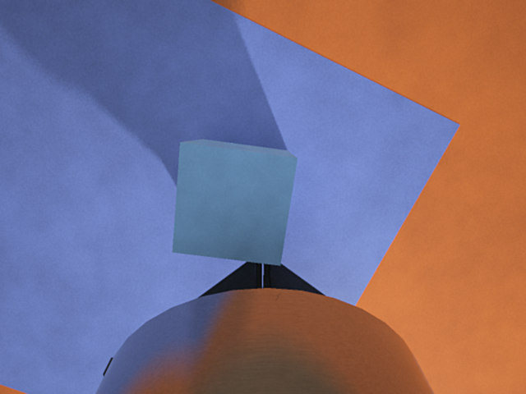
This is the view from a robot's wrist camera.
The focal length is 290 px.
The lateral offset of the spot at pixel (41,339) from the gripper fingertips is 0.120 m left.
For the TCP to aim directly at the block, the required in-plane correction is 0.010 m left and 0.042 m up.
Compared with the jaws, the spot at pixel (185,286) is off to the left.
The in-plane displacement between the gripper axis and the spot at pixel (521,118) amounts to 0.120 m right and 0.063 m up.
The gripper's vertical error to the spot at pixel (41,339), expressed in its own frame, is 0.051 m down.
